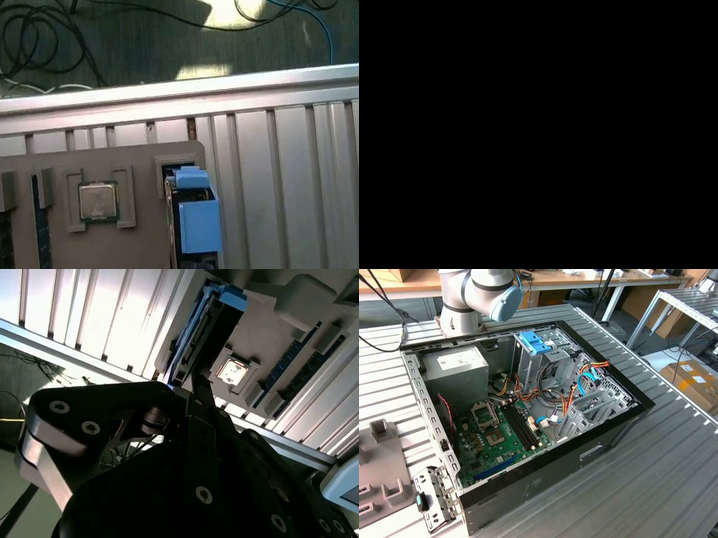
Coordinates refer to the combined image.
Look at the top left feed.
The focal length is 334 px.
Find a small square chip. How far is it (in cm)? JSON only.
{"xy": [98, 201], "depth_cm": 30.5}
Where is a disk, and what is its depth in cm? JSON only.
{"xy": [198, 221], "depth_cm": 16.9}
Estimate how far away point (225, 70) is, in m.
1.170
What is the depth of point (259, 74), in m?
0.329
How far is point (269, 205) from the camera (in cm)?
33.1
